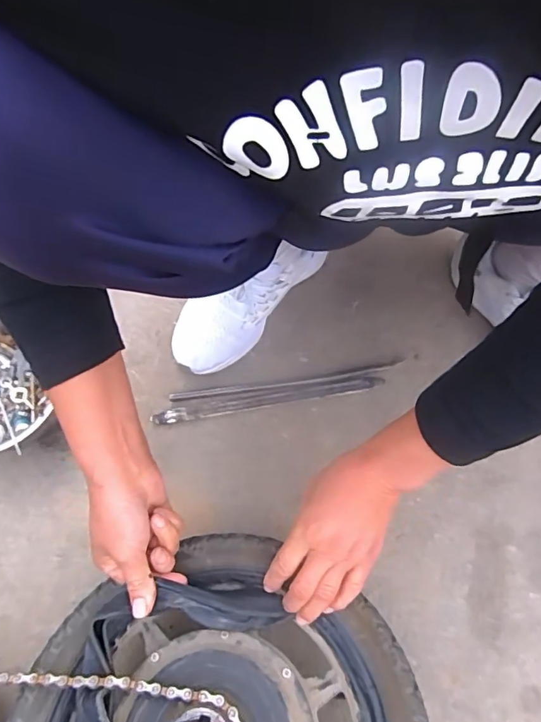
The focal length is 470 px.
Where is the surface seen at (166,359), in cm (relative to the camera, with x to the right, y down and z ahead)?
(-13.5, 0.0, 62.8)

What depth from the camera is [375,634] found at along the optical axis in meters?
0.39

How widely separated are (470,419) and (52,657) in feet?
1.29

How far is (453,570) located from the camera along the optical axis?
0.51 meters

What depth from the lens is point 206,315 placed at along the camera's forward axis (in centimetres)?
59.0

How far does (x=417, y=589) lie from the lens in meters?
0.51

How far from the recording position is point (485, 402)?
322mm

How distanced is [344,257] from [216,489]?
37.9cm

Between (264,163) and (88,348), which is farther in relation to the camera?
(88,348)

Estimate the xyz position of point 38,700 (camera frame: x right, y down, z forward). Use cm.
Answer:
(-18.8, 27.8, 37.2)

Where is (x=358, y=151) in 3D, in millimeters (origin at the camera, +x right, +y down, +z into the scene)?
(39, -91, 214)

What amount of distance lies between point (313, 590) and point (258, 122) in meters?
0.34

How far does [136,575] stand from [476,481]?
38.7 centimetres

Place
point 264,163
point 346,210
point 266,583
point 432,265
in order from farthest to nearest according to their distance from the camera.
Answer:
point 432,265 → point 266,583 → point 346,210 → point 264,163

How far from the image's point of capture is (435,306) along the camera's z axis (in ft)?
2.06

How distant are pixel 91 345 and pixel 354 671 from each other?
349 millimetres

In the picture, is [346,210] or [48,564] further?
[48,564]

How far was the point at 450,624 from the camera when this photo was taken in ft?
1.61

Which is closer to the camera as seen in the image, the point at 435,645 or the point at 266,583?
the point at 266,583

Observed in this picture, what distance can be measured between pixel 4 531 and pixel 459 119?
599mm

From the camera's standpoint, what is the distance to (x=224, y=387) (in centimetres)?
60.1

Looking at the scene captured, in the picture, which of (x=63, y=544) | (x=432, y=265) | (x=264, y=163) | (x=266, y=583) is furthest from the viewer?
(x=432, y=265)

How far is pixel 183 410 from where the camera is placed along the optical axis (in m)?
0.59
